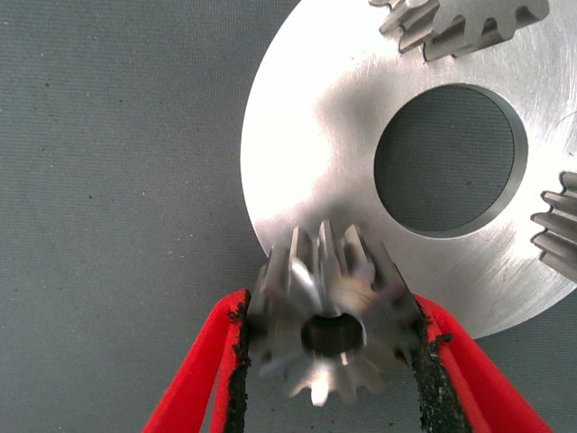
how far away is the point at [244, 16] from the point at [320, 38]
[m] 0.024 metres.
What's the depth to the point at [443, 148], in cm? 11.8 centimetres.
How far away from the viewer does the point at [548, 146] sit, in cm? 11.2 centimetres.
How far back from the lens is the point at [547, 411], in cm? 15.2 centimetres.
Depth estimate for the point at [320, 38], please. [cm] 10.3 centimetres.
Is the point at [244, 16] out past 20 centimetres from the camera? No.
